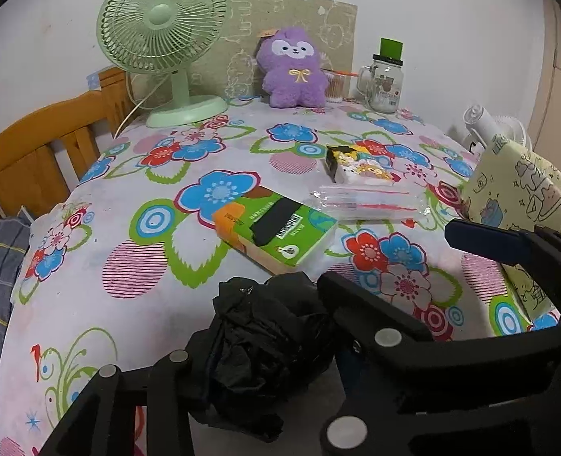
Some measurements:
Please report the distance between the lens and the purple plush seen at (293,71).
Roughly 0.422 m.
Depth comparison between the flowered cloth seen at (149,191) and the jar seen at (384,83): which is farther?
The jar.
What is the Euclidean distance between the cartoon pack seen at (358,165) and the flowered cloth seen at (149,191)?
Roughly 0.213 m.
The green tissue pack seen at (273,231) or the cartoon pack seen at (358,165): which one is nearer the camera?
The green tissue pack.
